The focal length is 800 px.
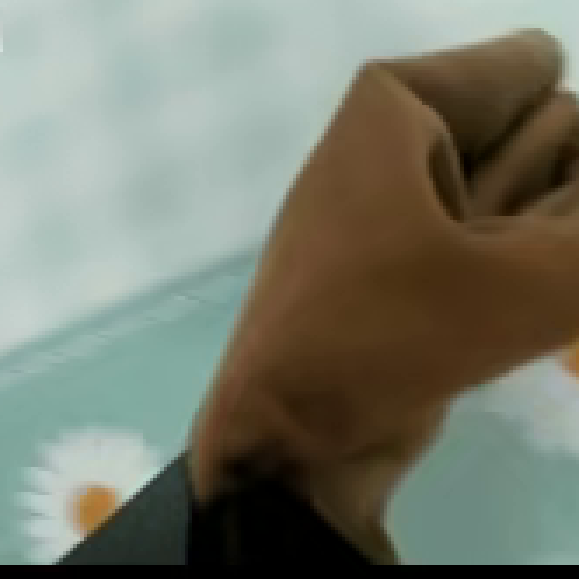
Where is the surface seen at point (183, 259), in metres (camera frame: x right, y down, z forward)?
(-0.069, -0.019, 0.516)

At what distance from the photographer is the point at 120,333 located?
53.1 cm

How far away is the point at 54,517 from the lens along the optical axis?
1.761 ft

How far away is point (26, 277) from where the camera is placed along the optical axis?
21.83 inches

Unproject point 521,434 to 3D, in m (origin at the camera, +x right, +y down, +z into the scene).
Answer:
(0.126, 0.079, 0.450)

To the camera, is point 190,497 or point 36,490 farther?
point 36,490

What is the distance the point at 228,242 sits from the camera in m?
0.506

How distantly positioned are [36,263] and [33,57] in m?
0.149

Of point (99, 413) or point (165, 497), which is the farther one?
point (99, 413)

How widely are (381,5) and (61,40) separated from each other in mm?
227

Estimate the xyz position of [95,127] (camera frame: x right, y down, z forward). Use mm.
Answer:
(-134, -113, 547)

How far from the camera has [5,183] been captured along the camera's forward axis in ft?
1.856

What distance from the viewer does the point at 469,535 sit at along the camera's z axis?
46.1 cm

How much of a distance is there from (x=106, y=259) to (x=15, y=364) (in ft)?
0.341

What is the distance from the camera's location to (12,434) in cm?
55.1

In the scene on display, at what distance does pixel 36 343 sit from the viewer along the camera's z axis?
549 mm

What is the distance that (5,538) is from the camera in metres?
0.549

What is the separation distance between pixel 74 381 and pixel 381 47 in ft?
0.964

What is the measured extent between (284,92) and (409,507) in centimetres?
26.2

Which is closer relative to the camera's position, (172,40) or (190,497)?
(190,497)

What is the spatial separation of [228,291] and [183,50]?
0.544ft
